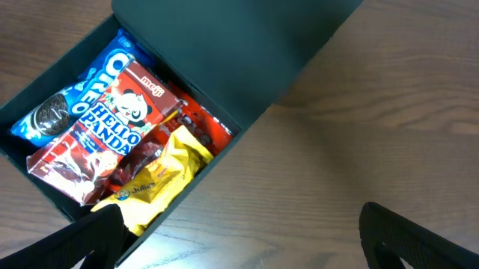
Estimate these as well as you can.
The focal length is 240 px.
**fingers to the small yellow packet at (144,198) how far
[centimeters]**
About 16.5 centimeters straight-line.

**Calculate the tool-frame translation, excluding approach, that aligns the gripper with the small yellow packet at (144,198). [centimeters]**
Move the gripper 9.0 centimeters to the left and 8.1 centimeters down.

